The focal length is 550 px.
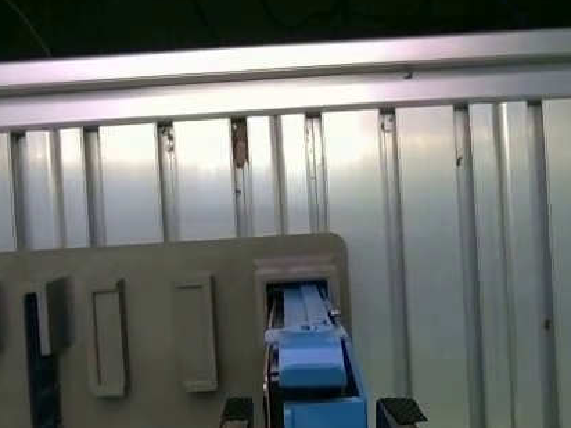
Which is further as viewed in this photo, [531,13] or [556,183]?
[531,13]

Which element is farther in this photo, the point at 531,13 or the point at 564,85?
the point at 531,13

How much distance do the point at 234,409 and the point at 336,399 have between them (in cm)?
2.7

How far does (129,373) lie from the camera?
0.287 metres

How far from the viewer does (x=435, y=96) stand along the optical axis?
11.62 inches

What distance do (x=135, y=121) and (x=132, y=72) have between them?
0.026 meters

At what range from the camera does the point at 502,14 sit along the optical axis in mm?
1128

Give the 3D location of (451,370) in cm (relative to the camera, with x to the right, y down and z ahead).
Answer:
(9.0, 8.5, 29.9)

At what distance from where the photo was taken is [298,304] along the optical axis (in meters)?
0.221

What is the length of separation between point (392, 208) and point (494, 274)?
0.066 metres

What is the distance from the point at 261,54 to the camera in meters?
0.293

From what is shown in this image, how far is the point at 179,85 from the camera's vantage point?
29.6 centimetres

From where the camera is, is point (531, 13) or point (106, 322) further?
point (531, 13)

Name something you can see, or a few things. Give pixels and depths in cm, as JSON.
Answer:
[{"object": "holder", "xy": [147, 287], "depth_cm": 28.6}]

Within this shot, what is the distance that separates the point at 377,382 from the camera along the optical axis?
29.7 centimetres

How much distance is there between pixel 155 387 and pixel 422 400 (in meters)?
0.142

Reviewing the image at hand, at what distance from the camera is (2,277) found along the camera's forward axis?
0.286 m

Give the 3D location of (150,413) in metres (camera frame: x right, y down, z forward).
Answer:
(-0.071, 0.105, 0.288)
